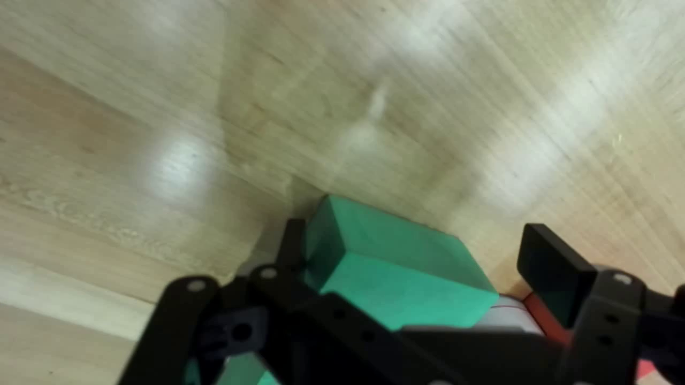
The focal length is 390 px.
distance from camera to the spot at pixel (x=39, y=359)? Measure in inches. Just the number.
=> 7.3
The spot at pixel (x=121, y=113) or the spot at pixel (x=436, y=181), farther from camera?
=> spot at pixel (x=436, y=181)
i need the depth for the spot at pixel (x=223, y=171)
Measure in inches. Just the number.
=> 5.9
